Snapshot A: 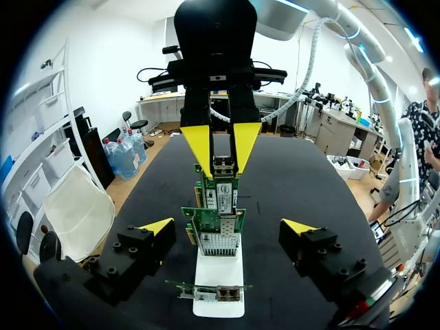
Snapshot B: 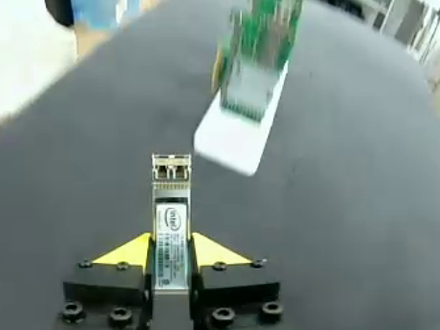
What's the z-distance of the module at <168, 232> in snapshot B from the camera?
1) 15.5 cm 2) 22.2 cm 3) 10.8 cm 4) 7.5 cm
3
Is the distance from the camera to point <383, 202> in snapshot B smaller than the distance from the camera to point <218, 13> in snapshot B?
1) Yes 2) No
1
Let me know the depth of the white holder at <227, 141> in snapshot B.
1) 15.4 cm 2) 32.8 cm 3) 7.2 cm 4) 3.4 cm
2
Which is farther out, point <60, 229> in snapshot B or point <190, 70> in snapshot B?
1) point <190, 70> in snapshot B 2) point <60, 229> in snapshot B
1
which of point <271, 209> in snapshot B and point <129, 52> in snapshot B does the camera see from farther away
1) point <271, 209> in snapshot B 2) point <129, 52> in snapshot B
2
